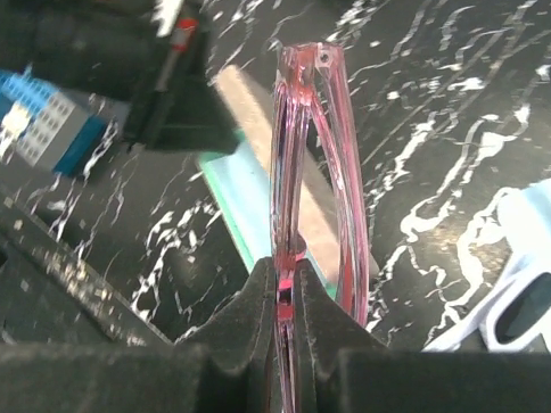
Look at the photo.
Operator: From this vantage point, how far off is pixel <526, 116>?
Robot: Roughly 29.8 cm from the viewpoint.
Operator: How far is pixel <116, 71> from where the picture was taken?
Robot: It's roughly 26.8 cm from the lens.
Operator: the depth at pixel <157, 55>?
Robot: 26.1 cm.
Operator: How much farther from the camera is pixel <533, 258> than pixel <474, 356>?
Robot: The gap is 22.1 cm.
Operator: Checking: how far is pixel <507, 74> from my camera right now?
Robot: That's 30.9 cm.
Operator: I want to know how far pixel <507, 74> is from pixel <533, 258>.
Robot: ~13.6 cm
